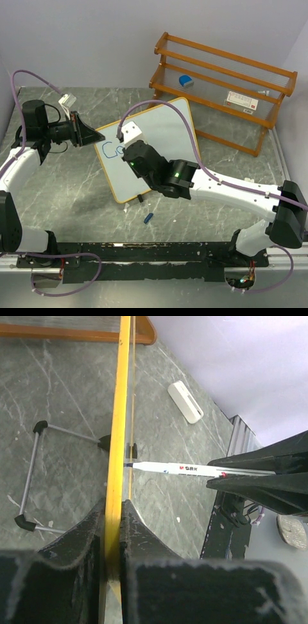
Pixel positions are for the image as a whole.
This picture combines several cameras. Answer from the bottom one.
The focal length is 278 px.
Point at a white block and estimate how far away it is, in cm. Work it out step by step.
Location: (185, 401)
Opposite edges: (172, 382), (197, 420)
Size in the image = √((197 − 172)² + (420 − 382)²) = 45 px
Physical size ≈ 10.4 cm
Depth = focal length × physical size ÷ size in the image = 278 × 10.4 ÷ 45 = 64.2 cm
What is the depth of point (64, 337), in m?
0.487
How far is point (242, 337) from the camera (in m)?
0.704
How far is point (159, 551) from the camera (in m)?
0.082
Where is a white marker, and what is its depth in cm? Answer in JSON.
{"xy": [176, 468], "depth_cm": 22.7}
